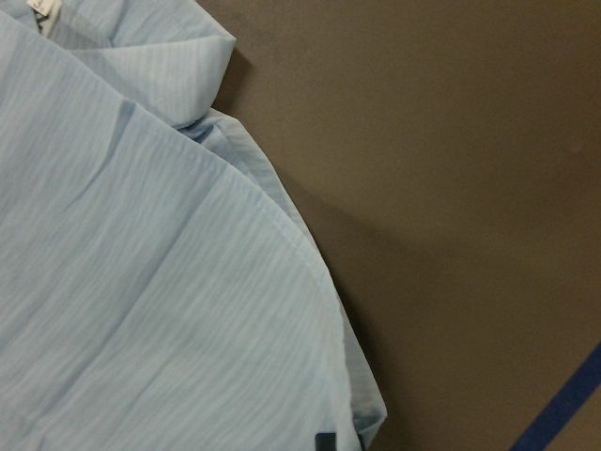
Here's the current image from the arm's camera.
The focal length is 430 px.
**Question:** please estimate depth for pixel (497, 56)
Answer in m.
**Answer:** approximately 0.191 m

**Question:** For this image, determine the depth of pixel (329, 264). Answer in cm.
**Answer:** approximately 19.9 cm

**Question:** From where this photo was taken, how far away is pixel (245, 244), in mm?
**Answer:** approximately 204 mm

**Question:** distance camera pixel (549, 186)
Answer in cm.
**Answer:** approximately 18.3 cm

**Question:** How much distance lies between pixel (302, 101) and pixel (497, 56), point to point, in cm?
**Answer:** approximately 8.8 cm

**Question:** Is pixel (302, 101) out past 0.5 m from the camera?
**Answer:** no

